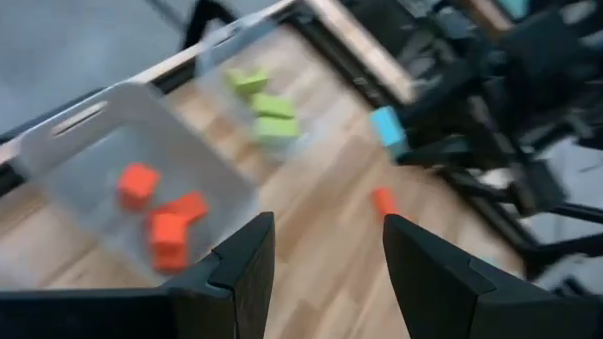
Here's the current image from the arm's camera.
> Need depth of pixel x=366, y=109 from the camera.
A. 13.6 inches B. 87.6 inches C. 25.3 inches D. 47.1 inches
C
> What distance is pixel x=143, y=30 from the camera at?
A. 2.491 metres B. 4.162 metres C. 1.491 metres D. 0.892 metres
C
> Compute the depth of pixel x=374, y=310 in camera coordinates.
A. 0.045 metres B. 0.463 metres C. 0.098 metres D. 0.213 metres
B
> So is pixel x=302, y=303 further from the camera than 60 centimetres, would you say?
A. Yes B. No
B
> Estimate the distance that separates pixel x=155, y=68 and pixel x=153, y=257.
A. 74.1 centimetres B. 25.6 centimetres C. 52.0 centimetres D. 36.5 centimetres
B
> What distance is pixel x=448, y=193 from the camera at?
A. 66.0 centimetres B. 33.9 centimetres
A
